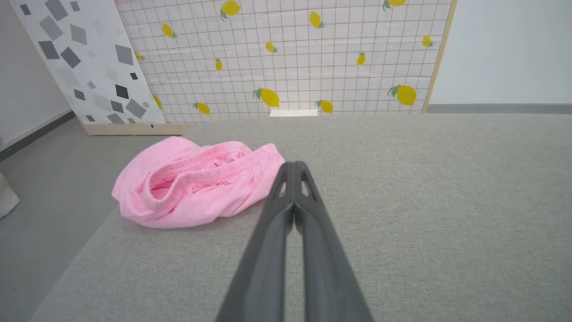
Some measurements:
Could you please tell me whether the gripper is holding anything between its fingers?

No, the gripper isn't holding anything.

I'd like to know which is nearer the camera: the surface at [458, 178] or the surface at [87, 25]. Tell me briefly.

The surface at [458, 178] is the nearer one.

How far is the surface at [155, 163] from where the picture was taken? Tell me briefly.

About 334mm.

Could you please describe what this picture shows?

A dark gripper reaches over a grey surface where a crumpled pink cloth lies to the left, with a white grid-patterned panel decorated with yellow lemons behind it.

